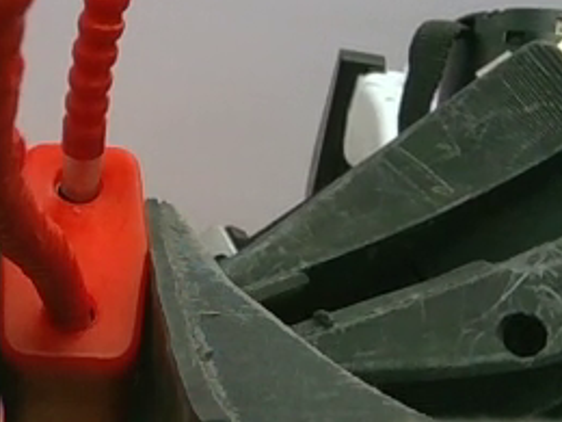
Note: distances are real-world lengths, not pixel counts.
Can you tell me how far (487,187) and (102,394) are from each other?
0.095 meters

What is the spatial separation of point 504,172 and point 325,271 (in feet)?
0.132

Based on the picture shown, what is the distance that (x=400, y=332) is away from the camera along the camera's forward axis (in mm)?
166

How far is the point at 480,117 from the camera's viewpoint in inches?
7.47

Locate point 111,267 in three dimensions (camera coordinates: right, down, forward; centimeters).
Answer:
(-2.1, 0.7, 11.6)

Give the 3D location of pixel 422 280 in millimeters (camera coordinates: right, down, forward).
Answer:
(25, 12, 185)

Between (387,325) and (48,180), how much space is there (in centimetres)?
7.0

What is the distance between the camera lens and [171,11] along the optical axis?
2.587ft

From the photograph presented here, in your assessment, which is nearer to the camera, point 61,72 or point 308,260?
point 308,260

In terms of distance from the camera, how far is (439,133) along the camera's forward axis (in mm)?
188

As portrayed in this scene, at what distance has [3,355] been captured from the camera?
107 millimetres

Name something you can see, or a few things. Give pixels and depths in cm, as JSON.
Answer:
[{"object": "red lock", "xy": [72, 321], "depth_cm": 10.8}]

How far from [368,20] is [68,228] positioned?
2.247 feet

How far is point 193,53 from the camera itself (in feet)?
2.628

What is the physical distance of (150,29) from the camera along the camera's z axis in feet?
2.611

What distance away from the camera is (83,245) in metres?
0.117

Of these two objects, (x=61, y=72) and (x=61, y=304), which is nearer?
(x=61, y=304)

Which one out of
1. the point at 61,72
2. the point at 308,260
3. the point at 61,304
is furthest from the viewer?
the point at 61,72
